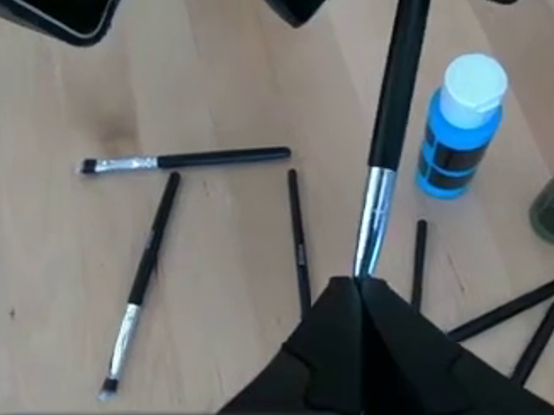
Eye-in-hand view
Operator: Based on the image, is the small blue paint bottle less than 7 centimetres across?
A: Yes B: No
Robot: A
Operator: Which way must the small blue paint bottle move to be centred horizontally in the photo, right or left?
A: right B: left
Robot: B
